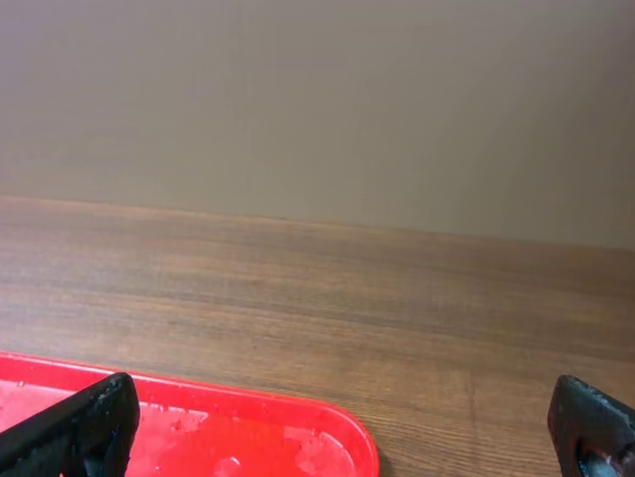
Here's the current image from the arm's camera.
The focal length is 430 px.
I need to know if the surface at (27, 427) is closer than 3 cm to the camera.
no
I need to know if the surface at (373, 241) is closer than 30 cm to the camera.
no
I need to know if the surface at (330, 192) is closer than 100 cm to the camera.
yes
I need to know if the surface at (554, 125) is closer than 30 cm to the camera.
no
